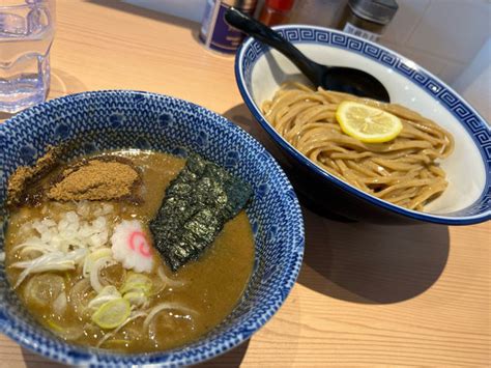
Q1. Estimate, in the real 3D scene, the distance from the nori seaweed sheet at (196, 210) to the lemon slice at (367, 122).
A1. Approximately 15.9 centimeters.

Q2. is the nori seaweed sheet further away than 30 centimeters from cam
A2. yes

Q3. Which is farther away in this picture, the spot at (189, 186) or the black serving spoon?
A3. My answer is the black serving spoon.

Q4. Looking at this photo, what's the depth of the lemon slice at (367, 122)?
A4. 48.5 centimeters.

